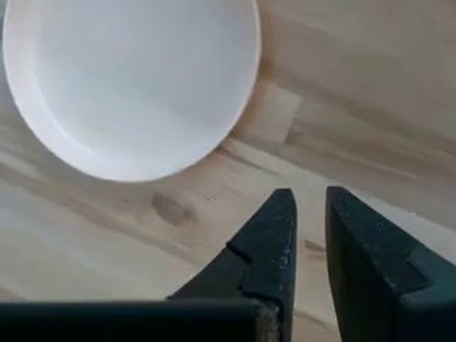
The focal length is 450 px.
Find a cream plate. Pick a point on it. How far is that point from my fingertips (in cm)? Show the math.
Where the fingertips would meet: pixel (312, 206), depth ≈ 10.9 cm
Cream plate: pixel (134, 36), depth ≈ 31.9 cm
Ahead = object depth - fingertip depth = 31.9 - 10.9 = 21.0 cm
Right of the fingertips ≈ -10.6 cm
Down from the fingertips ≈ -8.5 cm
Distance = √(ahead² + right² + down²) = √(21.0² + (-10.6)² + (-8.5)²) = 25.0 cm
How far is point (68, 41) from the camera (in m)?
0.329
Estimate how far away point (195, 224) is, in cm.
31.9
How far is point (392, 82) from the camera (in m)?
0.286
